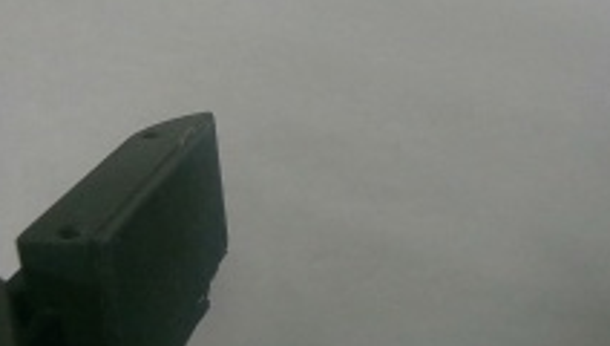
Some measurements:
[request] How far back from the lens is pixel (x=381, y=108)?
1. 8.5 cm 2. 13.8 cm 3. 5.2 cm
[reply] 2. 13.8 cm
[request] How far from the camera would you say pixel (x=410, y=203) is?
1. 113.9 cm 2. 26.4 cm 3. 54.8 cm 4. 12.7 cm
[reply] 4. 12.7 cm
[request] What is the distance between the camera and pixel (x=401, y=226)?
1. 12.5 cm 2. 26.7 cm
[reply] 1. 12.5 cm
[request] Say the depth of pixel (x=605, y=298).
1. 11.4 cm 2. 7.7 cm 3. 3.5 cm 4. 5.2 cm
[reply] 1. 11.4 cm
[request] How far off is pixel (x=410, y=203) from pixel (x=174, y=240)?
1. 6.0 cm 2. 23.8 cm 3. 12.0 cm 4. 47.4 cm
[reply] 1. 6.0 cm
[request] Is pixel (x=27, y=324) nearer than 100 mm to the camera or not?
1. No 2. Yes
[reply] 2. Yes
